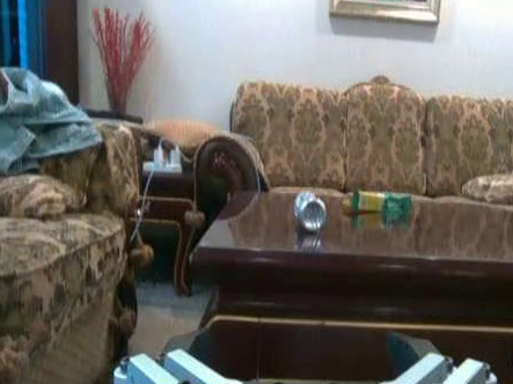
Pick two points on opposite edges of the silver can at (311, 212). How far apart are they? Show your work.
Actual size ~ 6.8 cm
Edge pixels: (294, 212), (325, 212)
Apparent size = 325 - 294 = 31 px
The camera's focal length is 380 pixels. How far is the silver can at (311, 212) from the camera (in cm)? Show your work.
Distance = focal length * actual size / apparent size = 380 * 6.8 / 31 = 83.4 cm
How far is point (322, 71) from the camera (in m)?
2.778
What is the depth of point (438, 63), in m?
2.790
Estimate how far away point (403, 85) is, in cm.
279.8
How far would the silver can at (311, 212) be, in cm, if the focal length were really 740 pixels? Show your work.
Distance = focal length * actual size / apparent size = 740 * 6.8 / 31 = 162.3 cm
